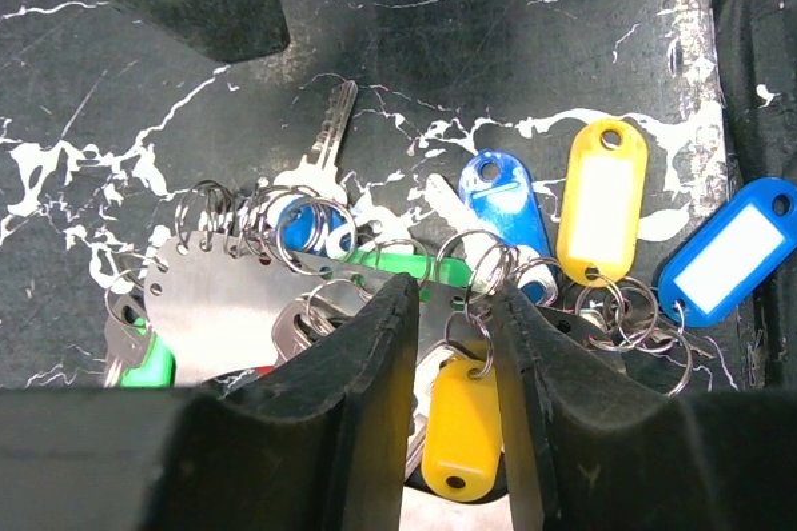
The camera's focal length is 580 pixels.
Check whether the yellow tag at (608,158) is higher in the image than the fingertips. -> Yes
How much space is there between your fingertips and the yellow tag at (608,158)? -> Approximately 59 mm
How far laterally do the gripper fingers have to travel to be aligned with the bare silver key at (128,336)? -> Left by 112 mm
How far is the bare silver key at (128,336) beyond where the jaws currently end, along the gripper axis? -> Approximately 12 mm
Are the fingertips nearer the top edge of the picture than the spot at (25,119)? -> No
